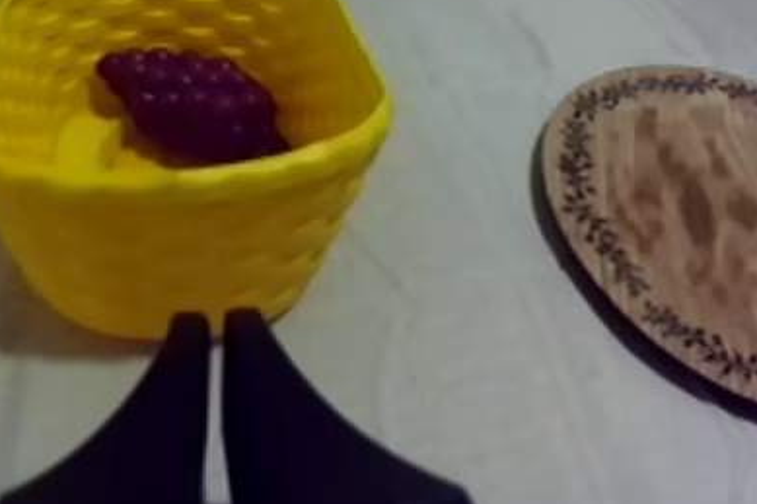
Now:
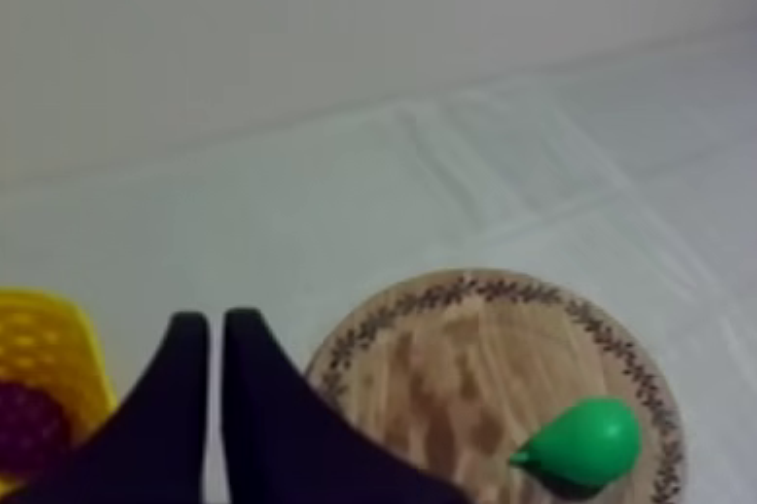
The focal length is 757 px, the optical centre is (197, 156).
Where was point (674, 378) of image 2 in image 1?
out of view
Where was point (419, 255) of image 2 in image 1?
[658, 57]
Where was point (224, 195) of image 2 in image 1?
out of view
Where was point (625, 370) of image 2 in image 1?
out of view
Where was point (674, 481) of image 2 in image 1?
out of view
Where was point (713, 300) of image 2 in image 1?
out of view
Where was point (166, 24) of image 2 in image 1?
out of view
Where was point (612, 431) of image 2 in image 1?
out of view
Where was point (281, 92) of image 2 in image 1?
out of view
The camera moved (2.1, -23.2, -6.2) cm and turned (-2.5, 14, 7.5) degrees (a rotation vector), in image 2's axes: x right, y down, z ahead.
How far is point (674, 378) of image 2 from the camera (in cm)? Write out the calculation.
Match in image 1: out of view, so can't triangulate
Depth ≈ 52.4 cm
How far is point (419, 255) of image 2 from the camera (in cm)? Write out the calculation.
Match in image 1: (658, 57)
Lens distortion: too large to triangulate
Depth ≈ 65.0 cm
